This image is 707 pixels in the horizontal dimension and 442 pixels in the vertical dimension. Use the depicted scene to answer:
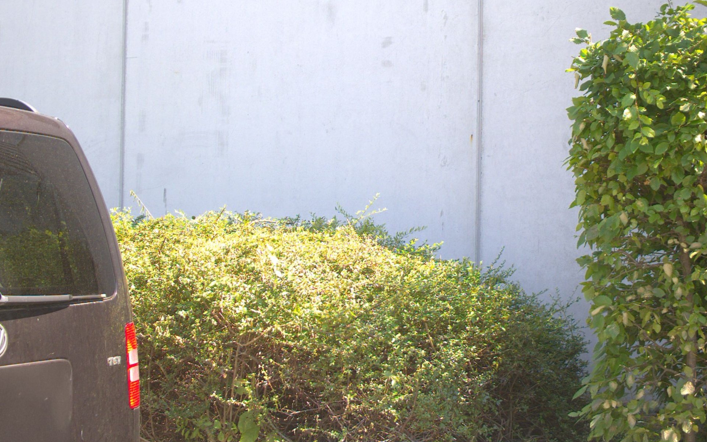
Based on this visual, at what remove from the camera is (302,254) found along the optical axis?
5706 millimetres

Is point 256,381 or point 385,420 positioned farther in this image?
point 256,381

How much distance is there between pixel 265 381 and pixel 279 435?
26 centimetres

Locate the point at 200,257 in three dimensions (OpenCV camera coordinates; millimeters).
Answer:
(-680, 159, 5624)

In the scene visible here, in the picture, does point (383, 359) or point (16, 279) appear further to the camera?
point (383, 359)

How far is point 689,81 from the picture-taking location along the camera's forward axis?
437cm

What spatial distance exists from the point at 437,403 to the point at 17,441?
1739 millimetres

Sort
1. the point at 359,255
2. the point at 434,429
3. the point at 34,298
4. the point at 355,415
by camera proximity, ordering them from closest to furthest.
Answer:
the point at 34,298 < the point at 434,429 < the point at 355,415 < the point at 359,255

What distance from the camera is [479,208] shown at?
7.47 metres

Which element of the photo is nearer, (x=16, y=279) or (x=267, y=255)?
(x=16, y=279)

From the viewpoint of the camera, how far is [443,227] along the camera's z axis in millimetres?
7586

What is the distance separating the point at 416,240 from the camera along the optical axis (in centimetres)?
637

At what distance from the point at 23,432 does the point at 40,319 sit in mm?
357

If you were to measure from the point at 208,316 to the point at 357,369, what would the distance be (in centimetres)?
73

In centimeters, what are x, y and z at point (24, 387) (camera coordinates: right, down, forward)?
(-102, 51, 393)

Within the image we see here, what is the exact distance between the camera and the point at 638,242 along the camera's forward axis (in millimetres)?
4496

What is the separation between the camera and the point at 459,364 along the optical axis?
4.99 metres

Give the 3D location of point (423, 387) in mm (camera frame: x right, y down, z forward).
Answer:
(271, 644, 4914)

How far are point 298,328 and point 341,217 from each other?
2.94m

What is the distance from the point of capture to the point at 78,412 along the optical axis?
4.01 meters

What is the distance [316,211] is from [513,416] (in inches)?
105

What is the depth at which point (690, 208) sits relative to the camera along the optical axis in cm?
450

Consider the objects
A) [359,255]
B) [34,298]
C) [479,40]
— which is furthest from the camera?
[479,40]
